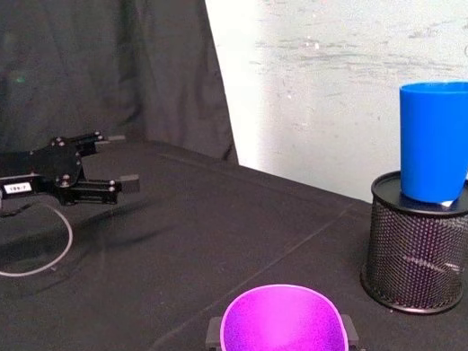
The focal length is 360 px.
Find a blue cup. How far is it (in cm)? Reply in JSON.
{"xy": [444, 114], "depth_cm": 23.3}
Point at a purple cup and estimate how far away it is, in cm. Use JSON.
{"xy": [284, 336], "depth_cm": 17.4}
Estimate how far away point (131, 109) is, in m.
0.841
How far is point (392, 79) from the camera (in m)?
0.671
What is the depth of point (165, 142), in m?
0.838
